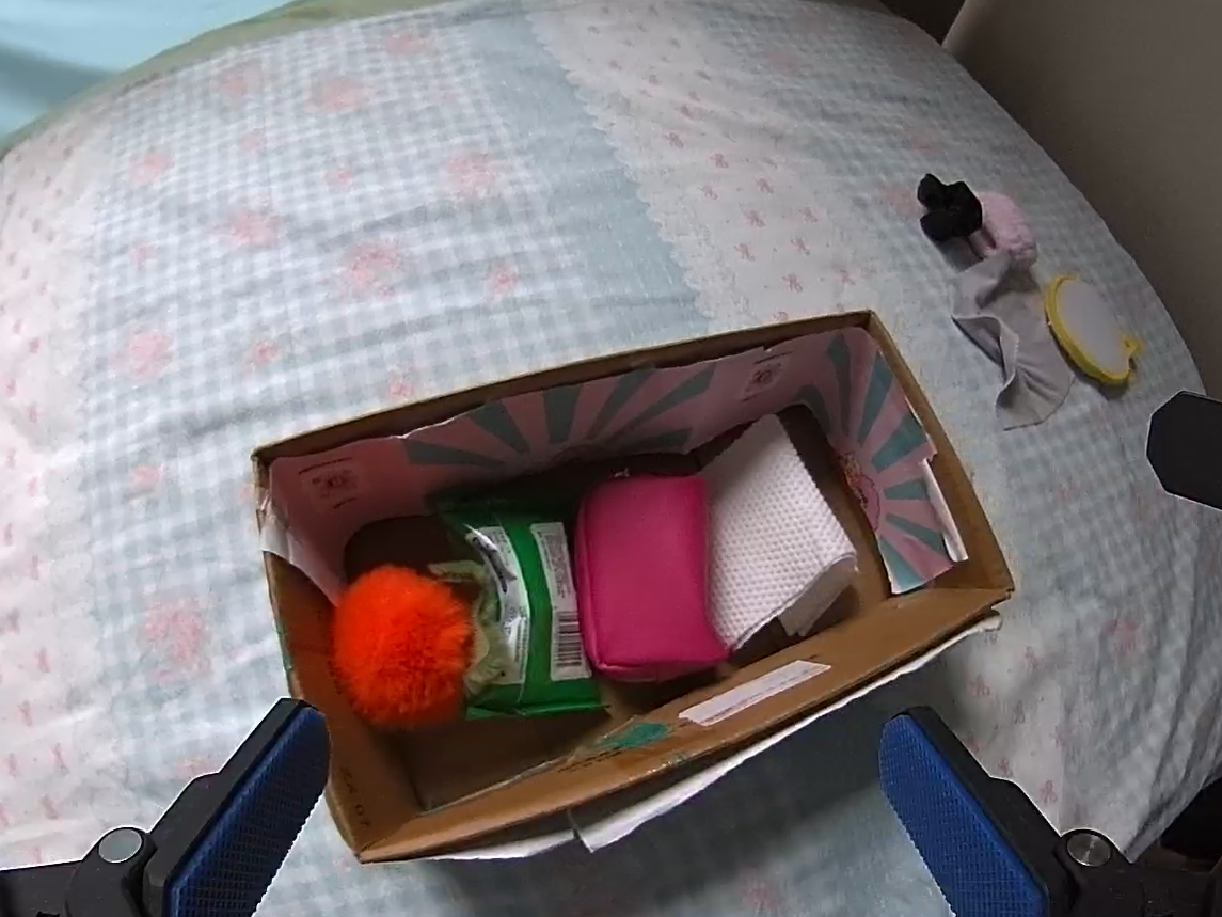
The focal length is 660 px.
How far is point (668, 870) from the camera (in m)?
0.307
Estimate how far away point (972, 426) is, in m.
0.424
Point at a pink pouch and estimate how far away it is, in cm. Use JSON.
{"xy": [639, 544], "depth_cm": 32.1}
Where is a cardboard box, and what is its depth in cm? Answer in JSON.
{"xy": [438, 790], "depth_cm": 29.9}
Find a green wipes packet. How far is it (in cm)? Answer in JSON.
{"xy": [533, 669], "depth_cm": 29.8}
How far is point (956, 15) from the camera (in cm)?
68.7
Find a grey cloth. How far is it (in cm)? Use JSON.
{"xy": [995, 309], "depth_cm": 45.9}
